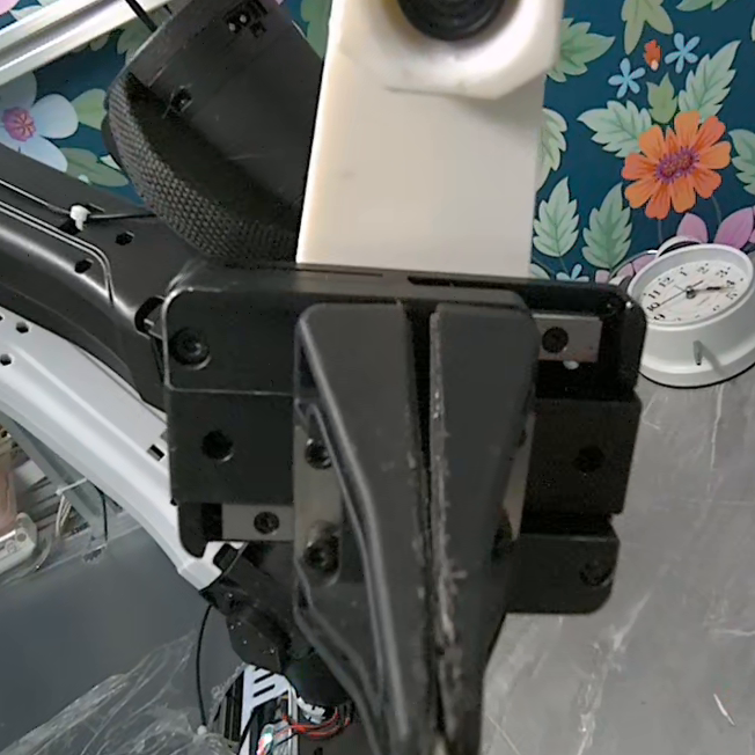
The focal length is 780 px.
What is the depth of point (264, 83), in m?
0.217
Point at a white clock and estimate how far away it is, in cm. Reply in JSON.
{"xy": [713, 325], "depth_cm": 59.1}
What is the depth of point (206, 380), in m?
0.159
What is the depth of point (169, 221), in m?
0.236
